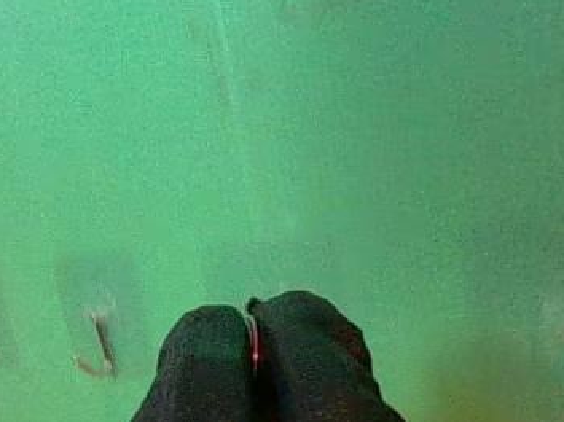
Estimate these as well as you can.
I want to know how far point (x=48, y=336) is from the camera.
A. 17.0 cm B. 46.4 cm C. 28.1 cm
C
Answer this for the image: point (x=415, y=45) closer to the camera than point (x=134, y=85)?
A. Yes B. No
A
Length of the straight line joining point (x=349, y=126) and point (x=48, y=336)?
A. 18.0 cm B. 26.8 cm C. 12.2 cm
A
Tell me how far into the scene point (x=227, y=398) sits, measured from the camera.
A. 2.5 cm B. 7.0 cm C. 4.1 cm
B
